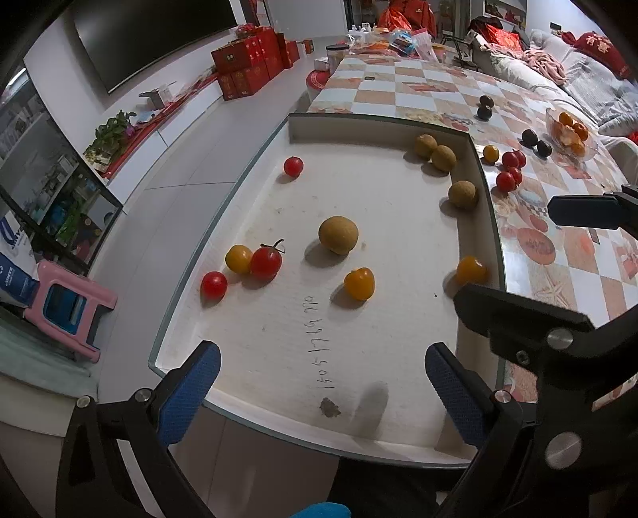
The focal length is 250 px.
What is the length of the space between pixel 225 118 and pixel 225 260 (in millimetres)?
1927

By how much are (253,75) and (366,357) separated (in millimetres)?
2398

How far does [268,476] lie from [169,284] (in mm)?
829

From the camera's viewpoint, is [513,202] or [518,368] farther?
[513,202]

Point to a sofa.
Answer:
(584, 79)

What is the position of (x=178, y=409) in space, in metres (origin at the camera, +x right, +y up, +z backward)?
(-0.050, -0.048, -0.065)

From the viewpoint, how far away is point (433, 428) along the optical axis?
4.60 inches

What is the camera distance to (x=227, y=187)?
110.9 cm

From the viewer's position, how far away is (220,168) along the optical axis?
1.197 m

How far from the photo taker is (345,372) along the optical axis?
142 mm

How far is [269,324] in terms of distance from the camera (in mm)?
164

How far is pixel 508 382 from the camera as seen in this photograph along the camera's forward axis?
12.0 centimetres

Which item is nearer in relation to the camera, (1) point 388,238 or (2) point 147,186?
(1) point 388,238

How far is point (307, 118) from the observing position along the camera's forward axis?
24.3 centimetres

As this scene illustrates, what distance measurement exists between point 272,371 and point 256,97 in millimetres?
2236

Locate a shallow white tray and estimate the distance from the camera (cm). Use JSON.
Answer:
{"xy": [279, 339], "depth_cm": 15.8}

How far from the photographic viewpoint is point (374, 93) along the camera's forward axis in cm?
32.8

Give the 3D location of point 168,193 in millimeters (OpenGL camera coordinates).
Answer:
(-894, 460, -1179)

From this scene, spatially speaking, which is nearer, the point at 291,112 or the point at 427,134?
the point at 427,134
